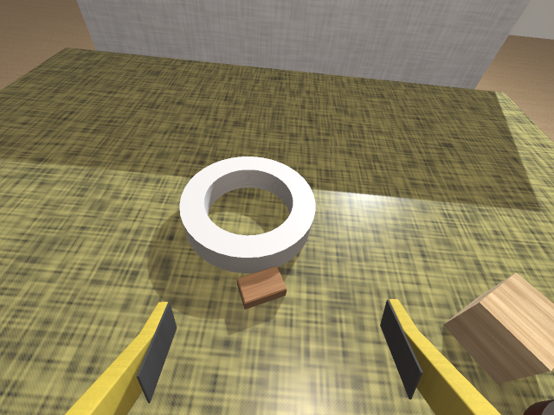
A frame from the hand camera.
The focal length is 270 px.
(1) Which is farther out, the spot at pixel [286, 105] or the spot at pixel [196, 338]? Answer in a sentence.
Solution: That's the spot at pixel [286, 105].
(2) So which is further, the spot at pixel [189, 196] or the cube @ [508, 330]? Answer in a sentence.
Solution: The farther one is the spot at pixel [189, 196].
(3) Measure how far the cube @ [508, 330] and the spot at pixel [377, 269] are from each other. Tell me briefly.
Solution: Around 8.8 cm, point to point.
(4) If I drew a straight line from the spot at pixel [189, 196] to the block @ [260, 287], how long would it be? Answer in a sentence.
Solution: It's about 9.9 cm.
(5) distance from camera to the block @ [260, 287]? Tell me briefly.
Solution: Depth: 19.7 cm.
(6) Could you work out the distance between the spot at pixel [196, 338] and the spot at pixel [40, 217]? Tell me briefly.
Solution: About 17.8 cm, straight-line.
